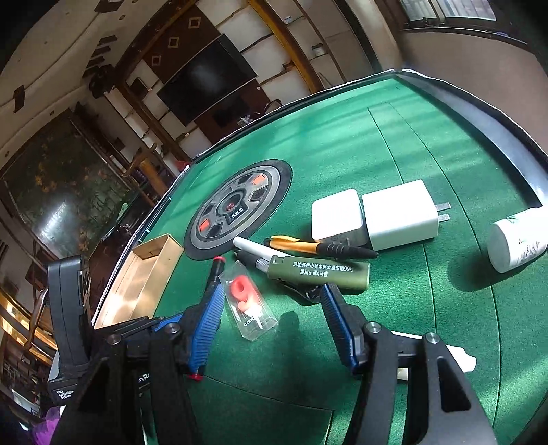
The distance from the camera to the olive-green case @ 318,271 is 6 in.
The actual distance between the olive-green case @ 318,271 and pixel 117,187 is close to 150 in.
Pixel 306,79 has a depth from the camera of 72 in.
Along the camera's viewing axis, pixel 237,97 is 85 in out.
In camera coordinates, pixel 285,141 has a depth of 16 in.
